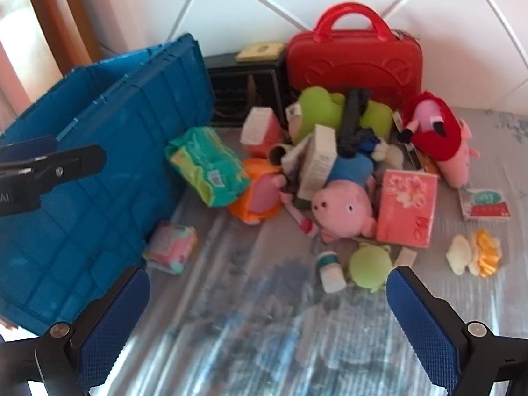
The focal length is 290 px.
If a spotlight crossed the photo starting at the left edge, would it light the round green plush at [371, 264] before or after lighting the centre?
after
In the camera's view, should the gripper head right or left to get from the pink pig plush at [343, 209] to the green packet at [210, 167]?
left
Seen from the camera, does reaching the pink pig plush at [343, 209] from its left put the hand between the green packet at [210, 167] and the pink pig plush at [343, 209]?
yes
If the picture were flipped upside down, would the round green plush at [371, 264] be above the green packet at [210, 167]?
yes
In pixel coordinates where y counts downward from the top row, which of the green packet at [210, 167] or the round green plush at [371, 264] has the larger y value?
the round green plush
